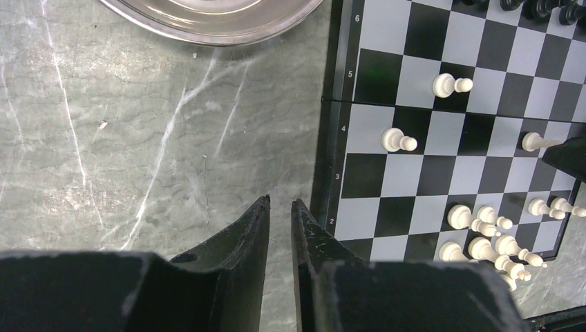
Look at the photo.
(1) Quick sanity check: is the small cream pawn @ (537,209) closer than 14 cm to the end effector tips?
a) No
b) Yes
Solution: a) No
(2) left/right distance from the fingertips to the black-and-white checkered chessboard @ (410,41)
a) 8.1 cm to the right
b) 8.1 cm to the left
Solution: a) 8.1 cm to the right
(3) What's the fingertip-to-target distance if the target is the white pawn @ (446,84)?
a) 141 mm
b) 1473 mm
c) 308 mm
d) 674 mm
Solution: a) 141 mm
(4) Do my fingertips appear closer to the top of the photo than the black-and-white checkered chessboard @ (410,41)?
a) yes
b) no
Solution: b) no
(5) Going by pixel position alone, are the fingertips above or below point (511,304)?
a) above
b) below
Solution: a) above
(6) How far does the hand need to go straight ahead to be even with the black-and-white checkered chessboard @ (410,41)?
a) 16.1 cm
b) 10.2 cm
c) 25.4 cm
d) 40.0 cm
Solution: b) 10.2 cm
